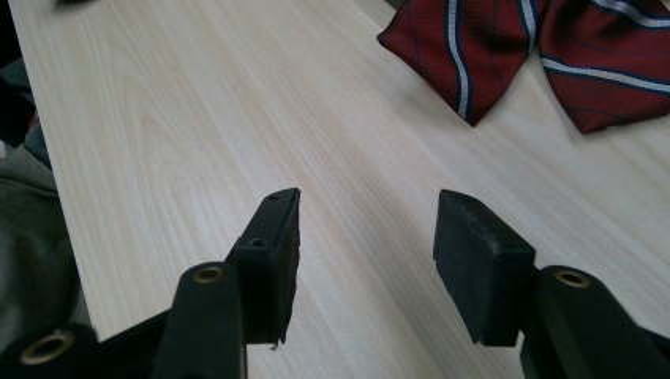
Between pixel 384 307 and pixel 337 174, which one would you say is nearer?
pixel 384 307

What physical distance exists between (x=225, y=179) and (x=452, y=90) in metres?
0.12

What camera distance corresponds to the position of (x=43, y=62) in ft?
0.84

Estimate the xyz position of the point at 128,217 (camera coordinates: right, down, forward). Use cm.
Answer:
(-11.4, 1.5, 19.0)

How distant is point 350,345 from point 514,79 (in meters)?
0.14

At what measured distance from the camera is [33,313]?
0.23 m

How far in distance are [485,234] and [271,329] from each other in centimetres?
5.1

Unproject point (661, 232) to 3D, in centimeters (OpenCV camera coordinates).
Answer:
(12.6, 1.6, 13.1)

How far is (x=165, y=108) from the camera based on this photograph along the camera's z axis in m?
0.21

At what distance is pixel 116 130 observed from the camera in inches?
8.45

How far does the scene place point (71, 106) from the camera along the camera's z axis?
23.2cm

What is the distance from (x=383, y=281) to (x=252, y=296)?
0.09 metres

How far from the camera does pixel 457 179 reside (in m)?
0.15

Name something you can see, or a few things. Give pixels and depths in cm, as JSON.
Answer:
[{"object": "red cloth", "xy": [493, 52], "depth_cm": 15.7}]

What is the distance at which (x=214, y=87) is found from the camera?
206mm

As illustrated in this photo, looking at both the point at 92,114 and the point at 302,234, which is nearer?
the point at 302,234

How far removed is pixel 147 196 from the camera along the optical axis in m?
0.19

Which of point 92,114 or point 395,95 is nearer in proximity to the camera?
point 395,95
